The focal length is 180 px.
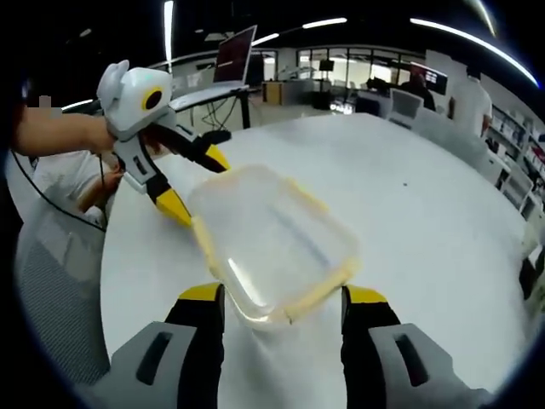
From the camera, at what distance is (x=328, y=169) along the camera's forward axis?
1.145ft

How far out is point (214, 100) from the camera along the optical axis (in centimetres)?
47.5

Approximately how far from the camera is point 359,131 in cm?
56.2

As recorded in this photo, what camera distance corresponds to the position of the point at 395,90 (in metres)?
1.40

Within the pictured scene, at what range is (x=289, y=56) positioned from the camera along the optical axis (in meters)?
4.13

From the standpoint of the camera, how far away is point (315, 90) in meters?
4.28

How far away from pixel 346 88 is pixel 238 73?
4791 millimetres

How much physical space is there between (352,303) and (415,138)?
32.75 inches

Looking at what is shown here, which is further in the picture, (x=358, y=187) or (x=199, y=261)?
(x=358, y=187)

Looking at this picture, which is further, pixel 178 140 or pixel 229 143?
pixel 229 143

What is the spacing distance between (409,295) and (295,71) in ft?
18.63

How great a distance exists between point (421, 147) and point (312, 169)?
51.6 centimetres

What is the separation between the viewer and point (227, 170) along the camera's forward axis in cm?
22.5

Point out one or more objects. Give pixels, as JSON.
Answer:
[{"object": "container", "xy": [272, 243]}]

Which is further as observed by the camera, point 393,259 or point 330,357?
point 393,259

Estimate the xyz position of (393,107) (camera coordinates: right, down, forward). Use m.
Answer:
(1.288, -1.129, 1.519)

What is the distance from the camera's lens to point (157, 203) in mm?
148

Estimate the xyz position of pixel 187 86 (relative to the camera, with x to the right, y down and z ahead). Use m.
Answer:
(-2.798, -3.658, 4.029)
